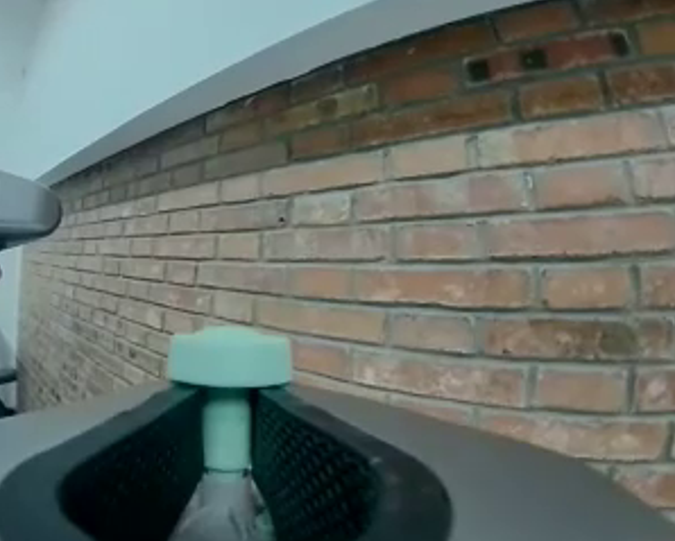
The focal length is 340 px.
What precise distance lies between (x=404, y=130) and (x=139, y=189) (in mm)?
727

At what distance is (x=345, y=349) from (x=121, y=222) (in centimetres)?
76.4

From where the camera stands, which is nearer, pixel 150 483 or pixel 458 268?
pixel 150 483

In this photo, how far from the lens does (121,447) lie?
0.065 meters

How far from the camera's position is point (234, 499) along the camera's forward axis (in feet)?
0.340

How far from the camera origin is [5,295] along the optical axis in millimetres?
1412

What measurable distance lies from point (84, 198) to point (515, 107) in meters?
1.311

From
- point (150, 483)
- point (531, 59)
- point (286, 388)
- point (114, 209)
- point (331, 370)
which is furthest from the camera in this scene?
point (114, 209)

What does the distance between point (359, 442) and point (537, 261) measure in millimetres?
408

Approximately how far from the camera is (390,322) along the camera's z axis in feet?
1.619

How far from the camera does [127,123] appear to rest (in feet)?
2.059

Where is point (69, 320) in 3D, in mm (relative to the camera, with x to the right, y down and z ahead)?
(-987, 227, 1033)

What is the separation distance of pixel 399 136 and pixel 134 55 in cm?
66.7

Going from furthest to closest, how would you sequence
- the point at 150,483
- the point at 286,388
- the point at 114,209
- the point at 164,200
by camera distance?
the point at 114,209, the point at 164,200, the point at 286,388, the point at 150,483

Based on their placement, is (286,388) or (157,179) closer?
(286,388)

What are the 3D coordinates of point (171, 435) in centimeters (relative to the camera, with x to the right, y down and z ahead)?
(-4.4, 4.9, 8.6)

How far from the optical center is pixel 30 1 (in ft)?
4.225

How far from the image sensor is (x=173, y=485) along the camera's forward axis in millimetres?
88

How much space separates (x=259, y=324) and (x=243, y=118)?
0.413 meters

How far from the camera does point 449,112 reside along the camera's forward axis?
0.453m

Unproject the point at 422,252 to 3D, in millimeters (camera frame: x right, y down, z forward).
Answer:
(115, -23, 476)

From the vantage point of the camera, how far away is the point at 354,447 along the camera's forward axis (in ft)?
0.253

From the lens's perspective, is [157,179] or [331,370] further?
[157,179]
